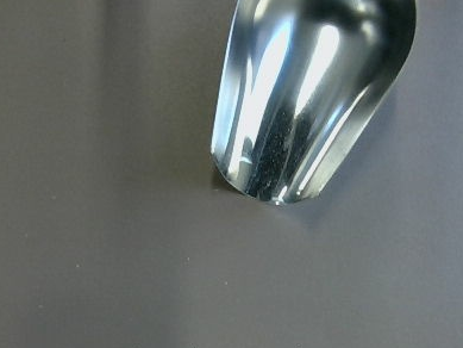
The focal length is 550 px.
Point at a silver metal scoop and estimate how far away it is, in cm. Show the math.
Location: (312, 76)
Edges: (224, 60), (387, 92)
Size in pixels = √((387 - 224)² + (92 - 60)²) = 166 px
Actual size ≈ 9.3 cm
Distance = focal length · actual size / size in pixels = 550 · 9.3 / 166 = 30.8 cm
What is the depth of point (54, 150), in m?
0.334
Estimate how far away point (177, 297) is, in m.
0.329
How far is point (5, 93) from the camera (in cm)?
33.6
